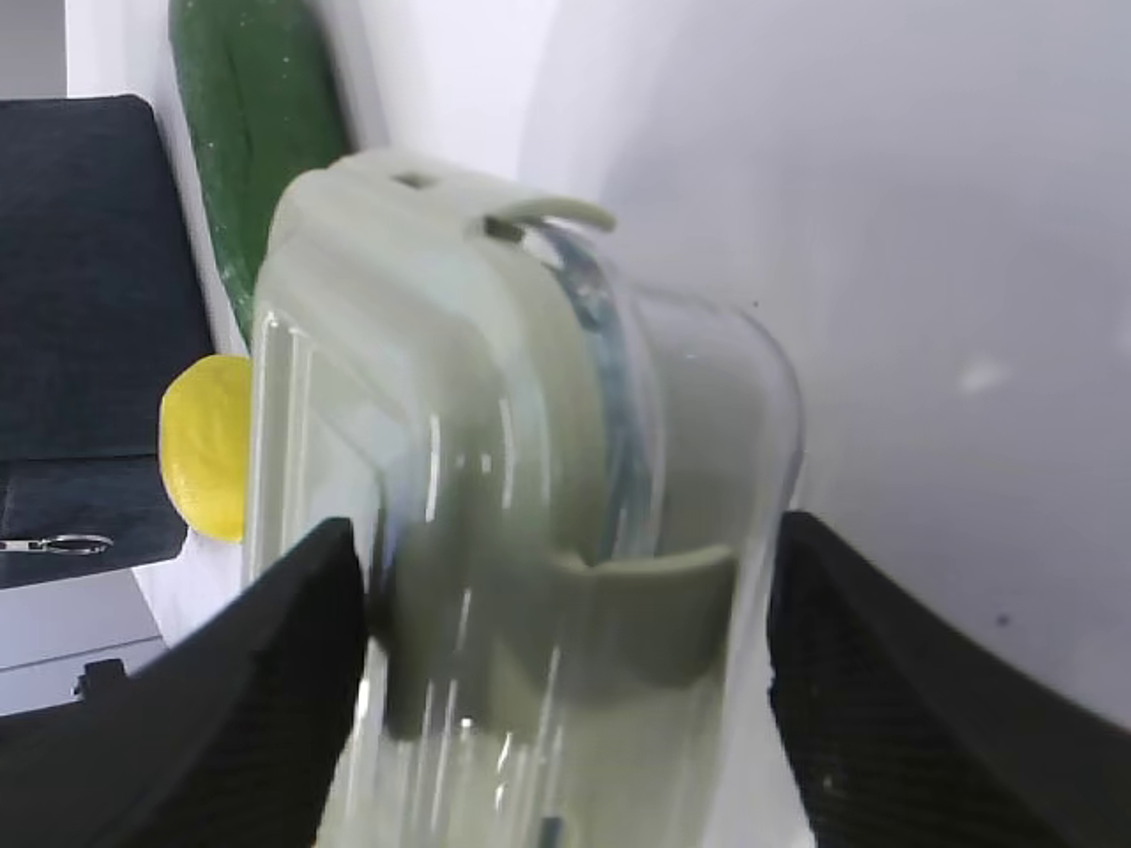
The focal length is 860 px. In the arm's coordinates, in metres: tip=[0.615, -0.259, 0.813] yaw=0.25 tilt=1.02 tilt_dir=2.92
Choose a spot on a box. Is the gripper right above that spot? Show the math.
Box: pixel (566, 546)
Going straight down, the gripper lands at: (561, 573)
Offset right in the image ≈ 0.027 m
Offset up in the image ≈ 0.011 m
Image right, in the arm's axes = (cos(yaw), sin(yaw)) = (cos(0.25), sin(0.25)) = (0.969, 0.247)
Image up, in the arm's axes = (-sin(yaw), cos(yaw)) = (-0.247, 0.969)
Move = offset right × image right + offset up × image up = 0.027 × (0.969, 0.247) + 0.011 × (-0.247, 0.969) = (0.023, 0.017) m
Goal = tip + move = (0.615, -0.259) + (0.023, 0.017) = (0.638, -0.242) m
Distance to move = √(0.023² + 0.017²) = 0.029 m
Lined up (within 0.02 m)? 0.029 ≥ 0.02, so no
